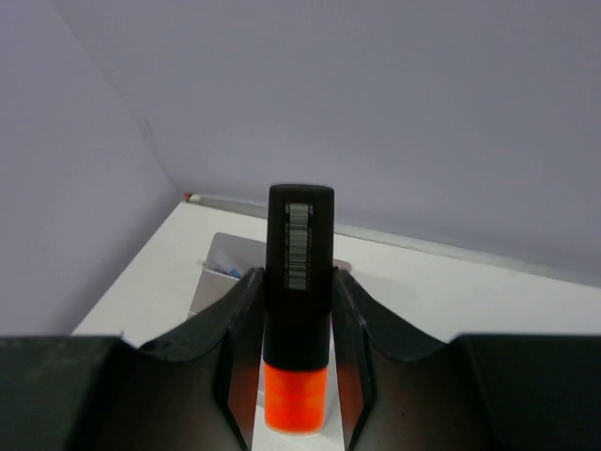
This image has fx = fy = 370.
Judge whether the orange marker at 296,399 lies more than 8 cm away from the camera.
yes
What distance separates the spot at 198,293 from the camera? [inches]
18.4
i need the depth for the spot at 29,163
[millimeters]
525
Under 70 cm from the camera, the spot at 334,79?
yes
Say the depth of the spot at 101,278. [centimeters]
66.1
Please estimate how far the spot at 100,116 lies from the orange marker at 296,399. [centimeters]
61.2
